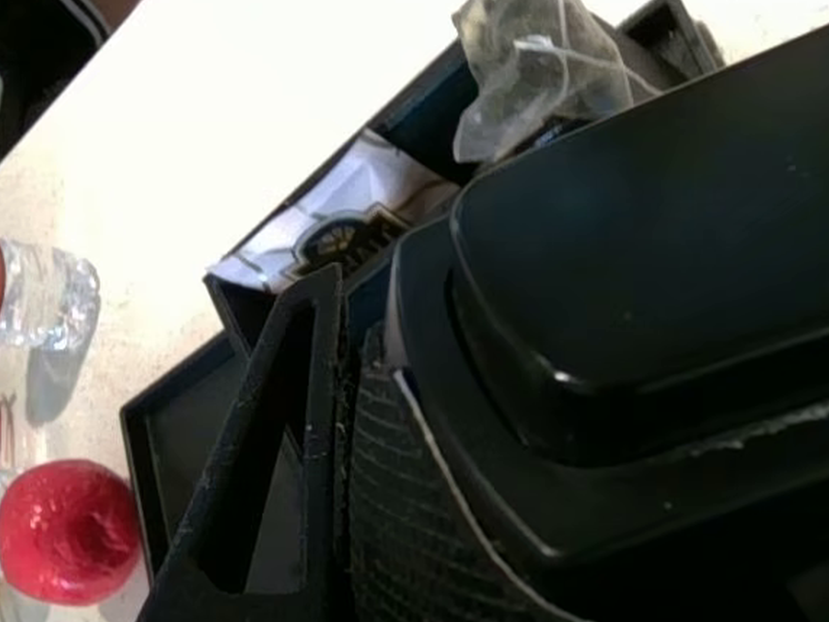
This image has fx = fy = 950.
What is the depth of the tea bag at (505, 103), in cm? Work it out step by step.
Real size ~ 5.1 cm
Opposite edges: (454, 157), (594, 14)
Size in the image = sqrt((594 - 454)**2 + (157 - 14)**2) = 200 px
Depth = focal length * real size / size in the image = 950 * 5.1 / 200 = 24.2 cm
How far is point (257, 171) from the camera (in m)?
0.49
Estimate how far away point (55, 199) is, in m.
0.64
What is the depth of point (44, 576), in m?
0.49
